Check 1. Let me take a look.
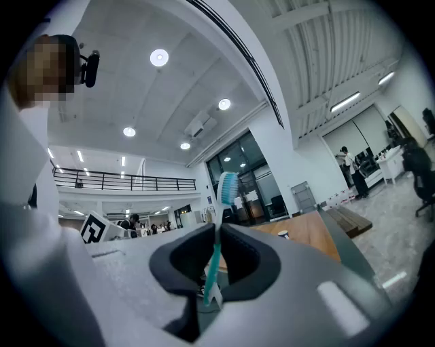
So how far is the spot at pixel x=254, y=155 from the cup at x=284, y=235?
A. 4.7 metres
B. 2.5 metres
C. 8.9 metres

A. 4.7 metres

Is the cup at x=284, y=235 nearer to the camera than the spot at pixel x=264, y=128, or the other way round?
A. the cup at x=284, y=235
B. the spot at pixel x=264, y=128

A. the cup at x=284, y=235

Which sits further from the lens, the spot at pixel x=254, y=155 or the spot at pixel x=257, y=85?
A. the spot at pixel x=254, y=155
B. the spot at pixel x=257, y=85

A. the spot at pixel x=254, y=155

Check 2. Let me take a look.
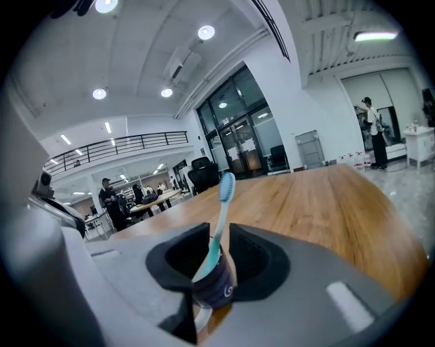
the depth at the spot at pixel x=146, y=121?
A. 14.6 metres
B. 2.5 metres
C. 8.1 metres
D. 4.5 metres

D. 4.5 metres

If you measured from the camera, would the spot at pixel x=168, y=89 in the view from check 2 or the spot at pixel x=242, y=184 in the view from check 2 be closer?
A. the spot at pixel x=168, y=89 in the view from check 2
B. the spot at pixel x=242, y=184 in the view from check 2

B. the spot at pixel x=242, y=184 in the view from check 2

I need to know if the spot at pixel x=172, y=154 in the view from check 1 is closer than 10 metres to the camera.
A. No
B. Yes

B. Yes

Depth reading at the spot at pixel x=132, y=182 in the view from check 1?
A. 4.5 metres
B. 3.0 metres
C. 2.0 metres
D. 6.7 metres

A. 4.5 metres

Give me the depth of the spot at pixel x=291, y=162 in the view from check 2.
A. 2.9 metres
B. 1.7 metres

A. 2.9 metres

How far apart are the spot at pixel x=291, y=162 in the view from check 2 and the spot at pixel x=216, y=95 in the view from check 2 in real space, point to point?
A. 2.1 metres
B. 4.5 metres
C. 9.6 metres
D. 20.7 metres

B. 4.5 metres

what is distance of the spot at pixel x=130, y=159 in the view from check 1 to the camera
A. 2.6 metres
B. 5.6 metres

B. 5.6 metres

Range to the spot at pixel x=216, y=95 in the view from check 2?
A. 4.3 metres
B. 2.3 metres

A. 4.3 metres

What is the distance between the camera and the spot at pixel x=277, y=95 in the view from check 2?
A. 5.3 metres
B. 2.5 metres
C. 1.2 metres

B. 2.5 metres

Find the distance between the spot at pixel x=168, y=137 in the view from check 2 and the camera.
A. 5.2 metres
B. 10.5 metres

A. 5.2 metres

